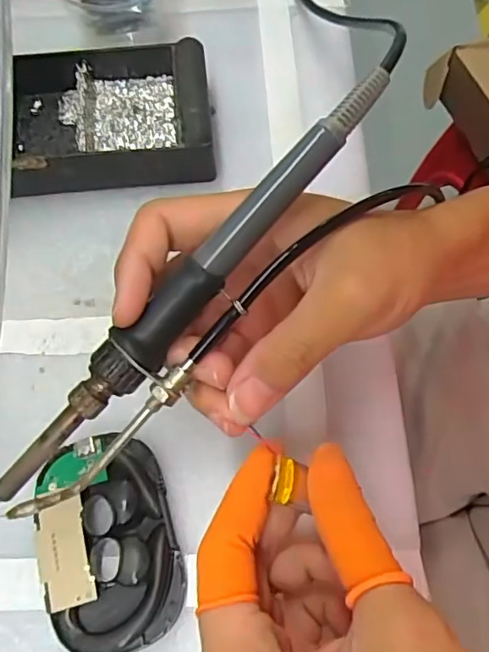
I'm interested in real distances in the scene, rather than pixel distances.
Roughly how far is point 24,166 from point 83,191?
0.113 ft

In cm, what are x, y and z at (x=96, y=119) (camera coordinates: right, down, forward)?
(-8.3, -11.6, 30.7)

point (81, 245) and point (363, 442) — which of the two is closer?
point (363, 442)

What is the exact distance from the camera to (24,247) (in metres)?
0.291

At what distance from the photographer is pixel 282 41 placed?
34.4cm

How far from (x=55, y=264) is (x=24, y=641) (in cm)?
17.2

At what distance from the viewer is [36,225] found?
0.296 meters

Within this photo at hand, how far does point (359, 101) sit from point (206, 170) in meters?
0.118

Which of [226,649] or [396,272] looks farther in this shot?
[396,272]

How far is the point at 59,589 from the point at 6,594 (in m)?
0.029

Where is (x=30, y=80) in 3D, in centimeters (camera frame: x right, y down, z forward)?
(-12.3, -14.1, 31.3)

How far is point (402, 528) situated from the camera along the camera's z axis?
0.791 feet

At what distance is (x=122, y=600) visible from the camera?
8.76 inches

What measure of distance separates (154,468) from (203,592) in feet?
0.274

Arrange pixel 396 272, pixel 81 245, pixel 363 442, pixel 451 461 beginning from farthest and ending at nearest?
pixel 451 461, pixel 81 245, pixel 363 442, pixel 396 272

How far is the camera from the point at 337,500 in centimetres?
18.0

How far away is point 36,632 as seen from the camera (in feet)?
0.736

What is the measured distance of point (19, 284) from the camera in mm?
282

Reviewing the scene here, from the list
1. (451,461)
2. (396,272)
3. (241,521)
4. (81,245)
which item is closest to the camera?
(241,521)

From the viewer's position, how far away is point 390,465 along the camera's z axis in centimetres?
25.3

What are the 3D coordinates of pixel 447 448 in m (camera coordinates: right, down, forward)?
(0.134, 0.081, 0.370)

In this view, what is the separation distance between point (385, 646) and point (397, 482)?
4.21 inches

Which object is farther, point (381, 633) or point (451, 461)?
point (451, 461)
